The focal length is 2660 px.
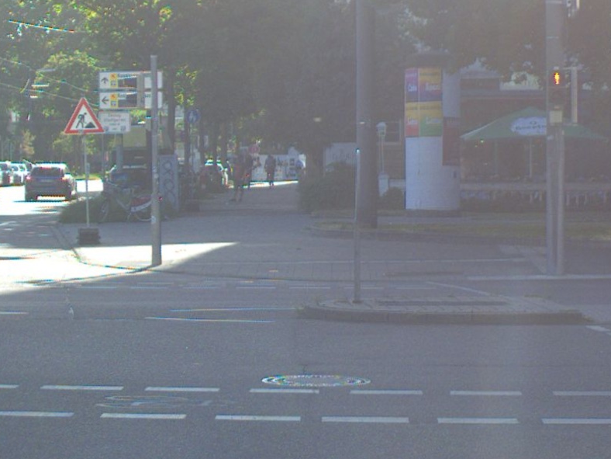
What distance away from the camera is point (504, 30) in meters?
45.6

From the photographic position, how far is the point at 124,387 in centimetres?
1843

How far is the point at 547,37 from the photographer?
45742 mm

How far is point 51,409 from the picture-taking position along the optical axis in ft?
55.0

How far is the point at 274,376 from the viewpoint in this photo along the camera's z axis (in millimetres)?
19417

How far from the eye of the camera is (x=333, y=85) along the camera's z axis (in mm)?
72682

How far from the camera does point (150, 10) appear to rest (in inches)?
3016

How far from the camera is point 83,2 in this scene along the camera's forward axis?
79267 millimetres

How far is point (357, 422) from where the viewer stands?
650 inches
